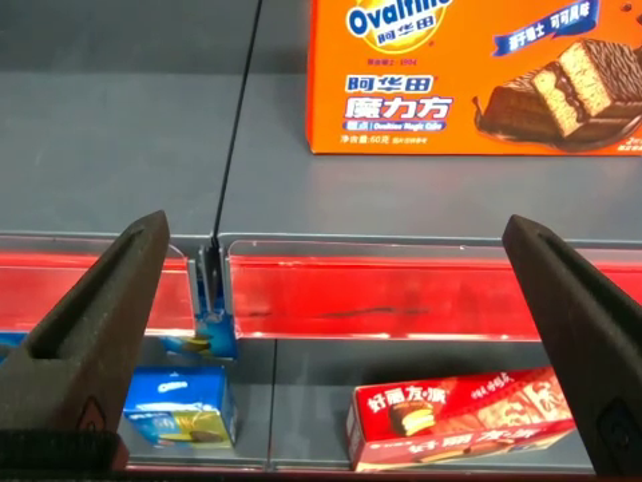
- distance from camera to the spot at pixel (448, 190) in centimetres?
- Approximately 22.3 cm.
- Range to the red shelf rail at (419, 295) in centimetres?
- Approximately 20.9 cm.
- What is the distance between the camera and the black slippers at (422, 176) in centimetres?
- I don't see the black slippers anywhere in the frame.
